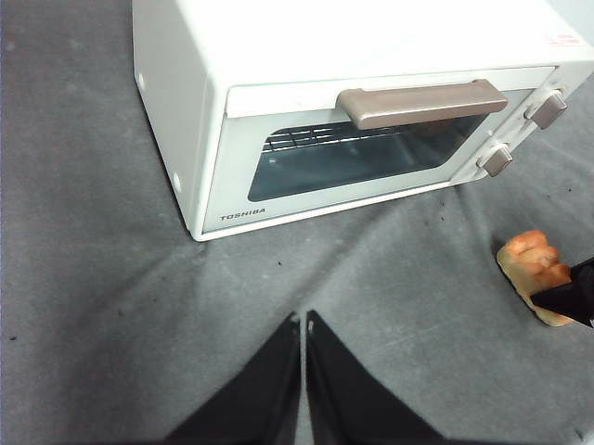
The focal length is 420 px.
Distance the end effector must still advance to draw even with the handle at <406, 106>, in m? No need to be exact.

0.17 m

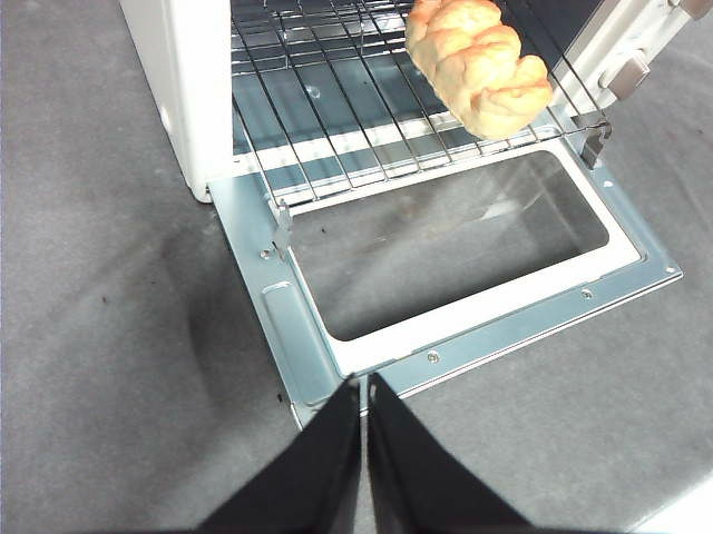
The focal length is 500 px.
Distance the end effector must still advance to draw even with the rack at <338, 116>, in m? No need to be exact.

0.28 m

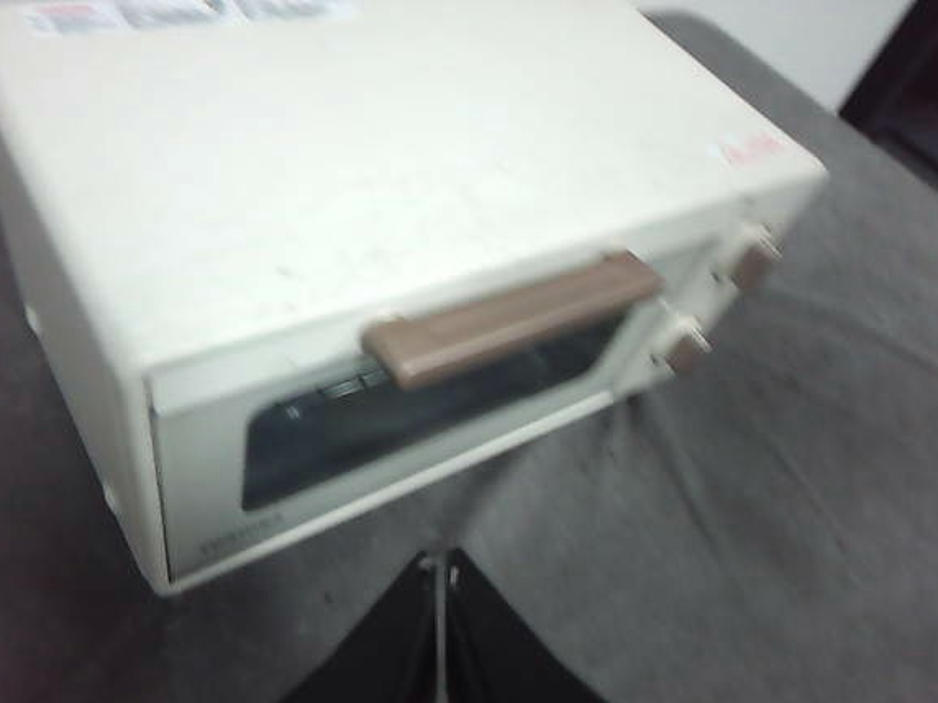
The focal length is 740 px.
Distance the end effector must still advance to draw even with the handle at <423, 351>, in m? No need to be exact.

0.14 m

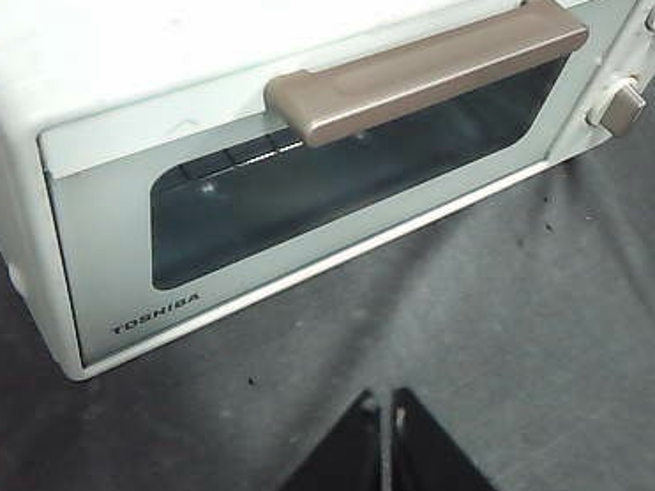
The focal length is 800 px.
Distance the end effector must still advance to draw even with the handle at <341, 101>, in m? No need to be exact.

0.16 m

